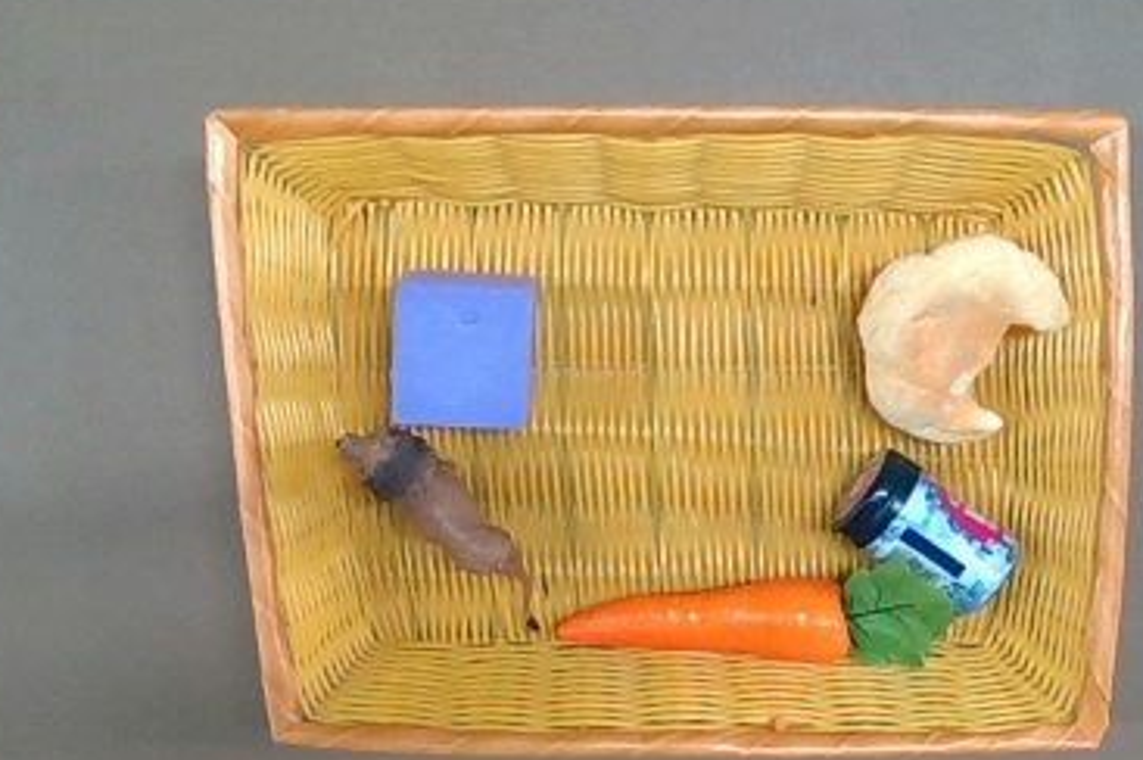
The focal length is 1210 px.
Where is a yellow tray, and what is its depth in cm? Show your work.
Position in the image: (702, 247)
Endpoints: (235, 431), (1128, 431)
Size in pixels = 1128 − 235 = 893 px
Real size ≈ 39.4 cm
Distance from the camera = focal length × real size / size in pixels = 1210 × 39.4 / 893 = 53.4 cm
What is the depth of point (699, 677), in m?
0.587
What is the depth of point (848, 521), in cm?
57.0
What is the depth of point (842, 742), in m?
0.560
